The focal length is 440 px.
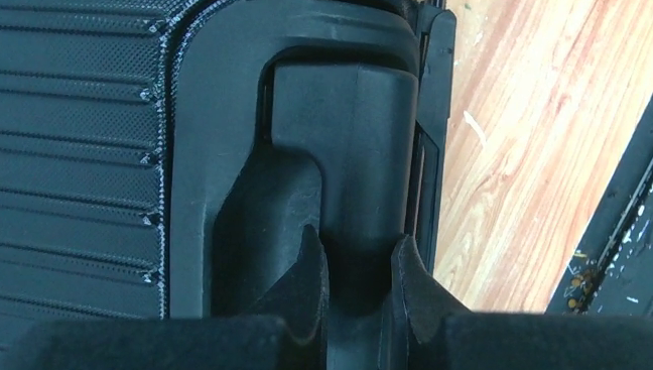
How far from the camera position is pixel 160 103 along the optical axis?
0.153m

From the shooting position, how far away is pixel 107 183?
17.0 cm

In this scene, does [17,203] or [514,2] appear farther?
[514,2]

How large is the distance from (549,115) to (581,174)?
0.174 ft

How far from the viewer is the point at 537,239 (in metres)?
0.334

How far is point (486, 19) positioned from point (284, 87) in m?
0.262

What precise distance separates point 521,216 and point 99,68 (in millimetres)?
301

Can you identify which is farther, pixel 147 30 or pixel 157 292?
pixel 157 292

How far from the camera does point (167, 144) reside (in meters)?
0.159

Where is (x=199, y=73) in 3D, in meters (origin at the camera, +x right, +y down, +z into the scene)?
(-0.039, -0.035, 0.139)

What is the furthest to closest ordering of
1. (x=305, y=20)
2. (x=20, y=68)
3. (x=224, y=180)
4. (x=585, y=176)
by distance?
(x=585, y=176), (x=20, y=68), (x=224, y=180), (x=305, y=20)

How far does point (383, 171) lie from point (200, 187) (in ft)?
0.207

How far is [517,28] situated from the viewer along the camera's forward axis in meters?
0.321

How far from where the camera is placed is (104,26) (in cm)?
15.3

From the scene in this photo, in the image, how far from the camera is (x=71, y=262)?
18.3cm

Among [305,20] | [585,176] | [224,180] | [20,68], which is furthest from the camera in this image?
[585,176]

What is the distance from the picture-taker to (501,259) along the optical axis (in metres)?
0.342

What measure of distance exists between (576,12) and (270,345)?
1.203 feet

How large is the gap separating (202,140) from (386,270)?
77 mm

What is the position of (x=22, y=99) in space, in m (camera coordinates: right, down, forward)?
(-0.113, -0.032, 0.173)

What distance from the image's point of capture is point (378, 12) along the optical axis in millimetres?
123

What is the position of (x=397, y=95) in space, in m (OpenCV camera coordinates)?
(0.020, -0.025, 0.118)

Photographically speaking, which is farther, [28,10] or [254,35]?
[28,10]
